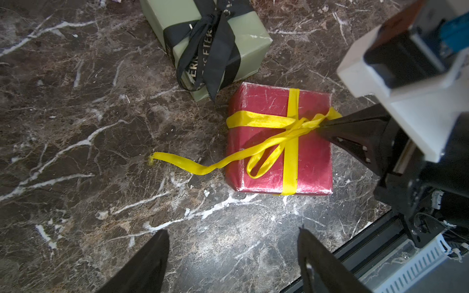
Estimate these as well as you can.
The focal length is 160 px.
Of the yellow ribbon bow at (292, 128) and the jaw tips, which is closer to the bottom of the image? The jaw tips are closer to the bottom edge than the yellow ribbon bow at (292, 128).
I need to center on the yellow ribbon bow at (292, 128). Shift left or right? The answer is right.
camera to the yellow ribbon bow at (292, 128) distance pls The yellow ribbon bow at (292, 128) sits about 21 centimeters away.
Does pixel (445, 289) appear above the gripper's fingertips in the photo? No.
